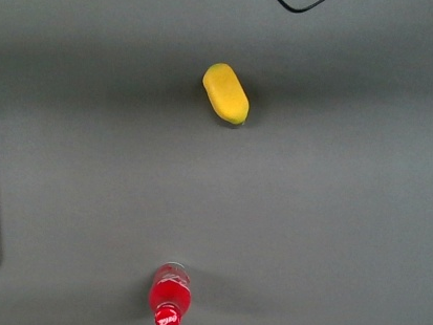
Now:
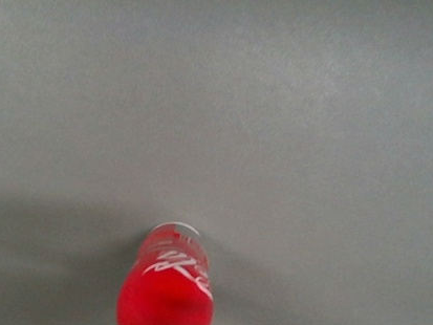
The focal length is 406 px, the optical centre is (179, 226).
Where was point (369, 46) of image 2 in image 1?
[242, 157]
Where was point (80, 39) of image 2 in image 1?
[103, 184]
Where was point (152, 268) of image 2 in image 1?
[160, 282]
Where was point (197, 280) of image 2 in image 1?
[180, 283]
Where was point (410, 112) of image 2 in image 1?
[271, 182]
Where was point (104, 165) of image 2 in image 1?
[126, 241]
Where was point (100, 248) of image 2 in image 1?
[133, 284]
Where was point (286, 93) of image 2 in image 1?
[208, 187]
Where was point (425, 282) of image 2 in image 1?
[306, 264]
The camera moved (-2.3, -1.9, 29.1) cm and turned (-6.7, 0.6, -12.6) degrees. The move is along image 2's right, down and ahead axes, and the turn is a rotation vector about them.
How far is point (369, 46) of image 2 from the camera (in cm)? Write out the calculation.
Same point in image 1: (242, 157)
Lens distortion: small
Without the rotation = (242, 157) rotated by (6.7, -0.6, 12.6) degrees = (258, 123)
Shift in x = 258 - 369 = -111 px
Pixels from centre = 258 - 179 = 79 px
Depth = (focal length * move right - pixels from centre * move ahead) / shift = (406 * (-2.3) - 79 * 29.1) / (-111) = (-933.8 - 2298.9) / (-111) = -3232.7 / (-111) = 29.1 cm
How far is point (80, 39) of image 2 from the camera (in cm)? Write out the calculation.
Same point in image 1: (103, 184)
Lens distortion: small
Without the rotation = (103, 184) rotated by (6.7, -0.6, 12.6) degrees = (113, 119)
Shift in y = 119 - 39 = 80 px
Pixels from centre = 119 - 226 = -107 px
Depth = (focal length * move down - pixels from centre * move ahead) / shift = (406 * (-1.9) - (-107) * 29.1) / 80 = (-771.4 - (-3113.7)) / 80 = 2342.3 / 80 = 29.3 cm
